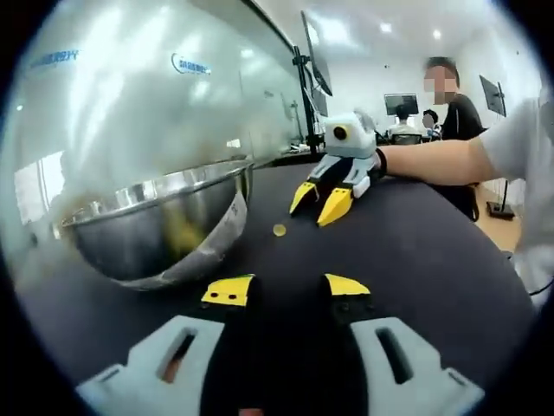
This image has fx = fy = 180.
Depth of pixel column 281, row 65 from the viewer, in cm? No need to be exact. roughly 160 cm
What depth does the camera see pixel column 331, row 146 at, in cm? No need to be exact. roughly 26 cm
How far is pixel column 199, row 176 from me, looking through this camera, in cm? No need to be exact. roughly 21 cm
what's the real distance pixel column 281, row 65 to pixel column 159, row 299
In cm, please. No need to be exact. roughly 217 cm
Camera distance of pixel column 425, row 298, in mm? roughly 79 mm
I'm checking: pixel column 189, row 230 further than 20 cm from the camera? no
